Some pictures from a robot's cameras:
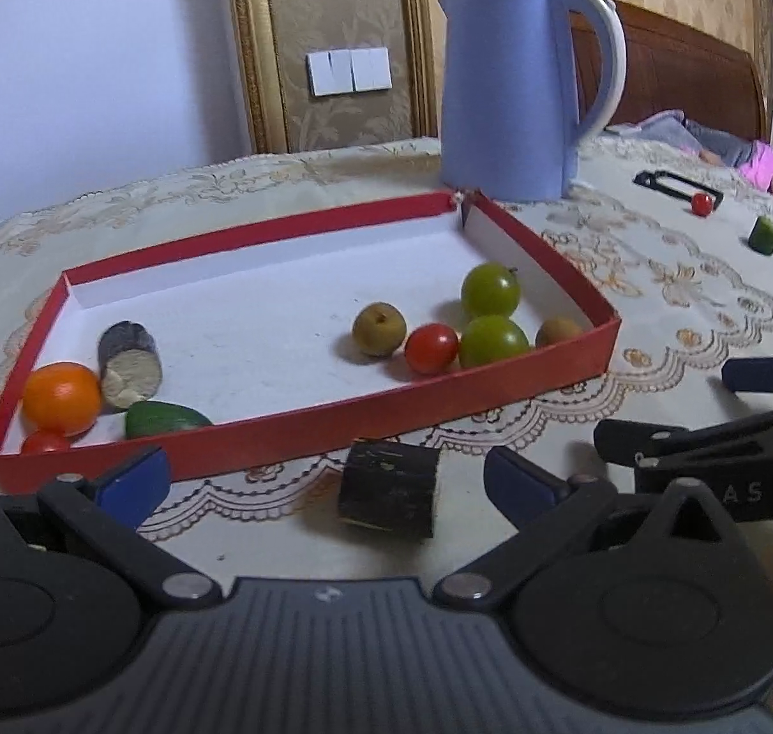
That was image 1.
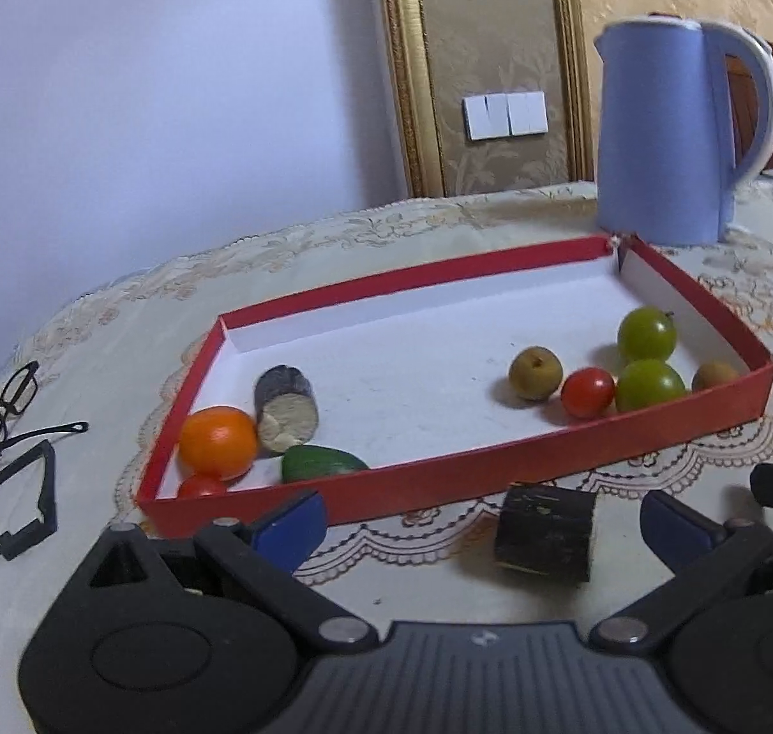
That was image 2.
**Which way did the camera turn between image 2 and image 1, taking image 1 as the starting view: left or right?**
Left.

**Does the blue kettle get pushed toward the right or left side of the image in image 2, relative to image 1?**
Right.

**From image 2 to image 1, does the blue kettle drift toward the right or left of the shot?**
Left.

